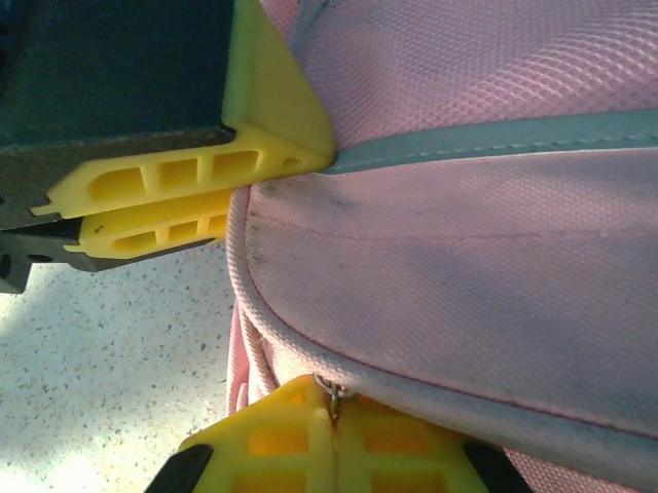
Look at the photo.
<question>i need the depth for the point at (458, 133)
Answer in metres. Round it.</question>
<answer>Approx. 0.09 metres</answer>
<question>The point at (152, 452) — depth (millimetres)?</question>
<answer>Approx. 231 millimetres</answer>
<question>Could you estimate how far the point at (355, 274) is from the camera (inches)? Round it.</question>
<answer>Approx. 3 inches</answer>
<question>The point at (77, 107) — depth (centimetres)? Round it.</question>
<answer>Approx. 6 centimetres</answer>
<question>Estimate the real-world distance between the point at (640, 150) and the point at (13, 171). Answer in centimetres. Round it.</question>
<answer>Approx. 10 centimetres</answer>
